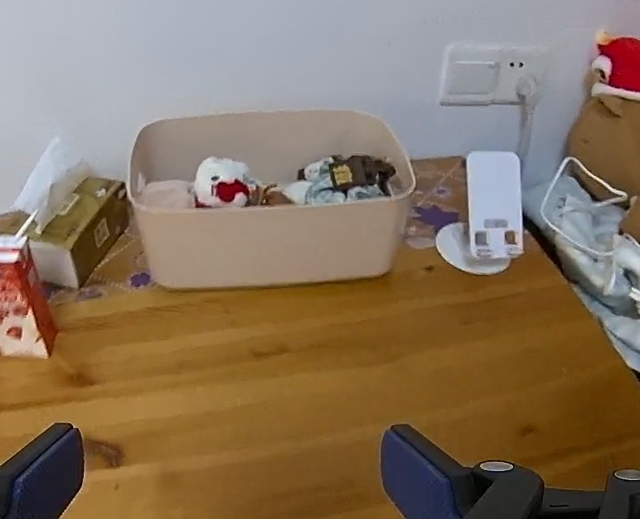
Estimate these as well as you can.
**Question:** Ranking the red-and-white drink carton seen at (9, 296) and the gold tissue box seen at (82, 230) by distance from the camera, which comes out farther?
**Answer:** The gold tissue box.

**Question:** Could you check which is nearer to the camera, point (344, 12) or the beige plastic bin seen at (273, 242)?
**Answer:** The beige plastic bin seen at (273, 242).

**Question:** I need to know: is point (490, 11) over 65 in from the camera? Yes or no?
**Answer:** No.

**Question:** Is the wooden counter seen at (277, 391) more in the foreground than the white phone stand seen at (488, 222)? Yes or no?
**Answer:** Yes.

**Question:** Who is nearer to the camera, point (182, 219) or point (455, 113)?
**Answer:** Point (182, 219).

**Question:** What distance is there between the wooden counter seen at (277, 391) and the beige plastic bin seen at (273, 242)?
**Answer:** 5.7 in.

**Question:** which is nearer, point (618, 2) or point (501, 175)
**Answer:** Point (501, 175).

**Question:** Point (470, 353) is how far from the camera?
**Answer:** 24.3 in.

